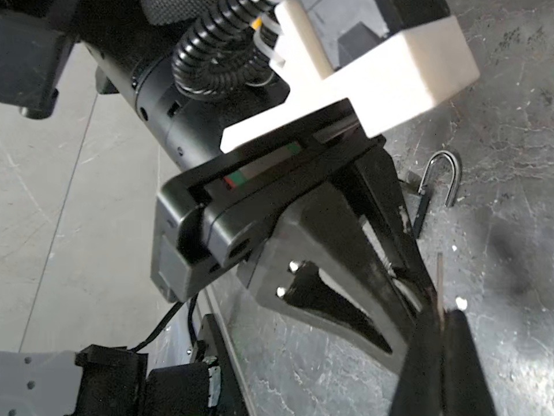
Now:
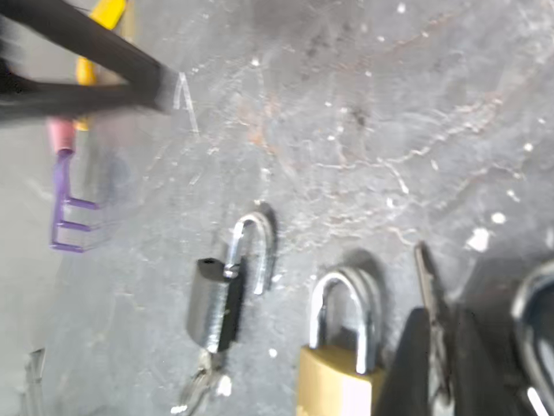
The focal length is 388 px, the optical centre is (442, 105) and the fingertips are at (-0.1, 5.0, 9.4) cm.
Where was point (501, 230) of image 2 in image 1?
out of view
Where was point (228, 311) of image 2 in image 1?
[418, 215]
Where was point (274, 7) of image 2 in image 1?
[468, 4]
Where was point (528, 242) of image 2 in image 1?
out of view
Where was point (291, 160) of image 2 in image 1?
[479, 119]
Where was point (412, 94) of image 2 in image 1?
out of view
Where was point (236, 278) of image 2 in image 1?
[424, 195]
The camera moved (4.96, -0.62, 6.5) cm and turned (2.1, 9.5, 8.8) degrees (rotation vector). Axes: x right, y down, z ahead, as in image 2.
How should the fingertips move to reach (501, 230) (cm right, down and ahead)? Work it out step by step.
Same point in image 1: out of view, so can't triangulate
Depth ~ 9.7 cm
Right of the camera ~ 1.5 cm
Down from the camera ~ 2.9 cm
Offset = (right, down, depth) - fingertips = (1.5, 2.9, 9.7) - (-0.1, 5.0, 9.4) = (1.6, -2.1, 0.3) cm
Between the fingers? maybe
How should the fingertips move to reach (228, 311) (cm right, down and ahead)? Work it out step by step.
Same point in image 1: (418, 215)
Lens distortion: small
With the camera's turn undone = (418, 215) rotated by (-2.1, -9.5, -8.8) degrees = (371, 240)
Parallax in x = 371 - 228 = 143 px
Pixels from centre = 371 - 442 = -71 px
Depth = (focal length * move right - pixels from centre * move ahead) / parallax = (388 * 4.96 - (-71) * 6.5) / 143 = (1924.48 - (-461.5)) / 143 = 2385.98 / 143 = 16.7 cm
Right of the camera ~ -9.2 cm
Down from the camera ~ 8.2 cm
Offset = (right, down, depth) - fingertips = (-9.2, 8.2, 16.7) - (-0.1, 5.0, 9.4) = (-9.1, 3.2, 7.3) cm
Between the fingers? no
